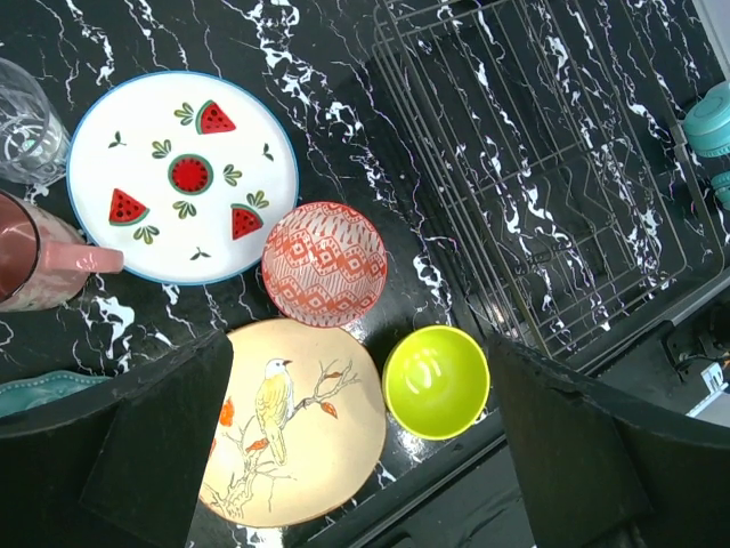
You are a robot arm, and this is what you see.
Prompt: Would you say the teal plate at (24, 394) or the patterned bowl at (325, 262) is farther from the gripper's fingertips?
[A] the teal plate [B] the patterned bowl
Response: A

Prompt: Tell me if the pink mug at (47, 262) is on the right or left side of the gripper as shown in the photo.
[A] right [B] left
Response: B

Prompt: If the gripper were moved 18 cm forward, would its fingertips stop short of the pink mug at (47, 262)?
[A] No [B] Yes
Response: A

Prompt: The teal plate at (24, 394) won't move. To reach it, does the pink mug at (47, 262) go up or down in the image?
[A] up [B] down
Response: B

